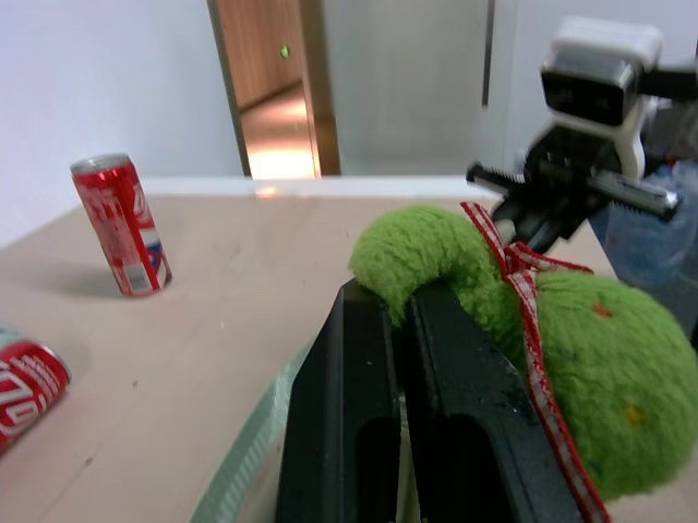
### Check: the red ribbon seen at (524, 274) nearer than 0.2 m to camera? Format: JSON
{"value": true}

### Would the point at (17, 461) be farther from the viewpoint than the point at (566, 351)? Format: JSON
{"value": true}

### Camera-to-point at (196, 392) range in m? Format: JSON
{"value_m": 0.322}

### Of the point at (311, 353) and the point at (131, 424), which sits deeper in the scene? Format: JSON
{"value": "point at (131, 424)"}

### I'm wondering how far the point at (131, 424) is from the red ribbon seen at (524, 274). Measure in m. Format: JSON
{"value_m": 0.306}

